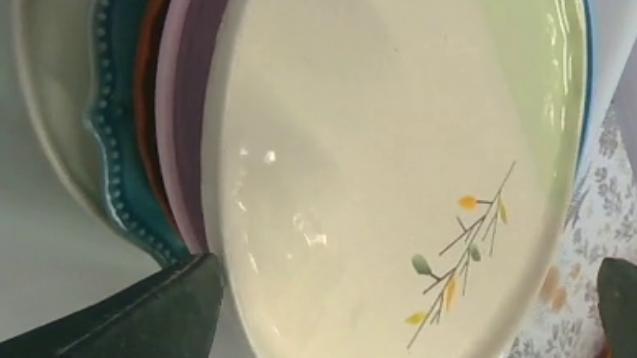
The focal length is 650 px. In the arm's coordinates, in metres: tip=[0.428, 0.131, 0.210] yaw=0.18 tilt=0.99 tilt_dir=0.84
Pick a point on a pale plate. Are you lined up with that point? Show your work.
Pale plate: pixel (391, 125)
Where the gripper would land if lowered vertically: (281, 222)
Offset right in the picture ≈ 0.051 m
Offset up in the picture ≈ 0.018 m
Picture right, in the arm's axes = (cos(yaw), sin(yaw)) = (cos(0.18), sin(0.18)) = (0.984, 0.179)
Picture up, in the arm's axes = (-sin(yaw), cos(yaw)) = (-0.179, 0.984)
Move = offset right × picture right + offset up × picture up = 0.051 × (0.984, 0.179) + 0.018 × (-0.179, 0.984) = (0.047, 0.027) m
Target = tip + move = (0.428, 0.131) + (0.047, 0.027) = (0.475, 0.158) m
Distance to move = √(0.047² + 0.027²) = 0.054 m
Lined up (within 0.02 m)? 0.054 ≥ 0.02, so no
